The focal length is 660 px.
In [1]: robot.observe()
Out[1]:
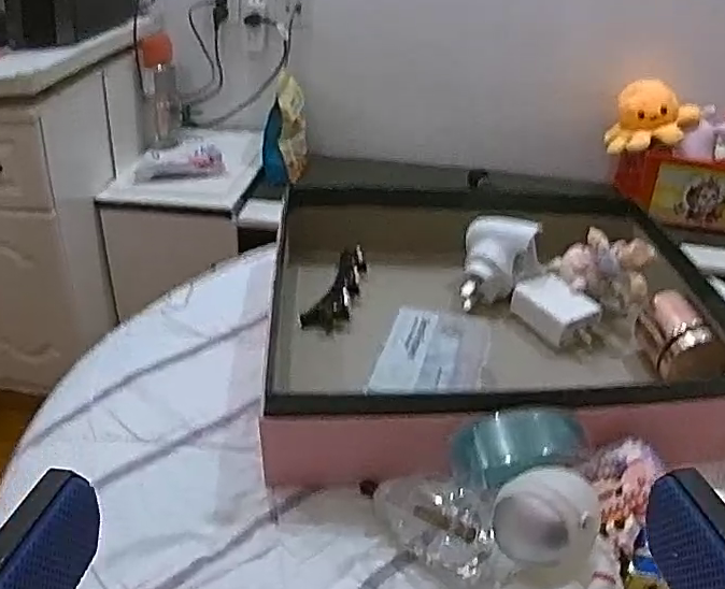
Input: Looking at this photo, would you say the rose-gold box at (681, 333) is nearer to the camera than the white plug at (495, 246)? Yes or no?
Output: yes
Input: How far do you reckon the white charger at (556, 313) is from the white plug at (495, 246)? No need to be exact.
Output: about 0.07 meters
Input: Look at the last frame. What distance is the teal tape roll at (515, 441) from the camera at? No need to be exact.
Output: about 0.29 meters
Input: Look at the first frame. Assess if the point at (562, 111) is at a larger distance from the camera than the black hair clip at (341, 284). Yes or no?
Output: yes
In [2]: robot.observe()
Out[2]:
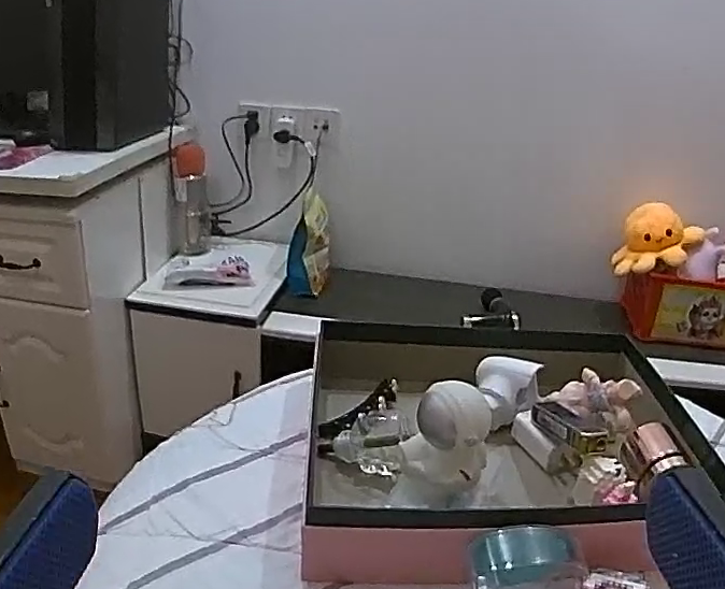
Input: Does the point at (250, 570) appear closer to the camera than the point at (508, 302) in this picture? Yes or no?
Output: yes
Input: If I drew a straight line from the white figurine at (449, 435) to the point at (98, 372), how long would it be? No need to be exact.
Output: about 1.07 meters
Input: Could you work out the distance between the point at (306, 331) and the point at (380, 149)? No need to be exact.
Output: about 0.49 meters
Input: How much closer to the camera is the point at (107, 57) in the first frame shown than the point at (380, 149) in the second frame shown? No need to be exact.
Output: 0.30 meters
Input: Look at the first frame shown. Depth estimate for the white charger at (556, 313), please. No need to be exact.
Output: about 0.41 meters
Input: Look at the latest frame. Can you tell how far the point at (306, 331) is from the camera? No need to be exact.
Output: about 1.34 meters
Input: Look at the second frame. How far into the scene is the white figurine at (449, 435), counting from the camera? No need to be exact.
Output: about 0.38 meters
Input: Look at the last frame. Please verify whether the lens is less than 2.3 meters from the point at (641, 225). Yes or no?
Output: yes
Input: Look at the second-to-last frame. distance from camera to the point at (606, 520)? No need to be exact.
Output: about 0.28 meters
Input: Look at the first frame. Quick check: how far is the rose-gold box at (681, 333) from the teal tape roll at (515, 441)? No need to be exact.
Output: about 0.16 meters
